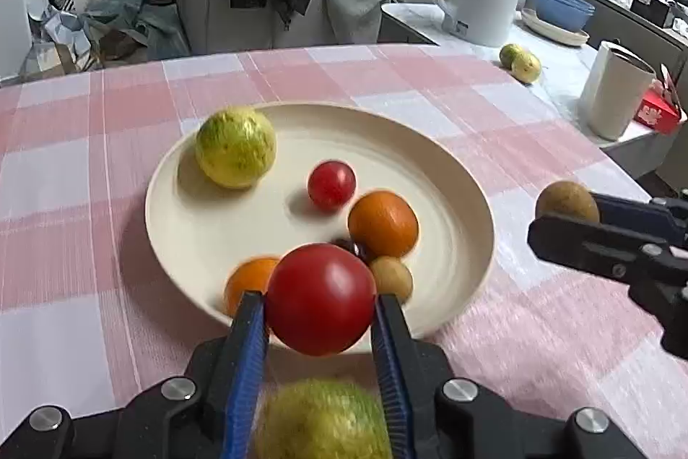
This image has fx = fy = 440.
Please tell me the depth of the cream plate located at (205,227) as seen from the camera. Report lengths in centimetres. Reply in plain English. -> In this image, the depth of the cream plate located at (205,227) is roughly 24.9 cm.
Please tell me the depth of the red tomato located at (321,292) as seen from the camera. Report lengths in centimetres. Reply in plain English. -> In this image, the depth of the red tomato located at (321,292) is roughly 11.2 cm.
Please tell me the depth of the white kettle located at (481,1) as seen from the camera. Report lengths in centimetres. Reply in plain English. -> In this image, the depth of the white kettle located at (481,1) is roughly 76.3 cm.
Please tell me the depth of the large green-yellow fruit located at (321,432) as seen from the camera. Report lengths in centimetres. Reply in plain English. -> In this image, the depth of the large green-yellow fruit located at (321,432) is roughly 13.0 cm.
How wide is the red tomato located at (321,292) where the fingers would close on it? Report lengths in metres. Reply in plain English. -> The estimated width of the red tomato located at (321,292) is 0.030 m.
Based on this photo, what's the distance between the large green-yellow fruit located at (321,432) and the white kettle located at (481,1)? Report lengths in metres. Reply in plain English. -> The estimated distance from the white kettle located at (481,1) to the large green-yellow fruit located at (321,432) is 0.831 m.
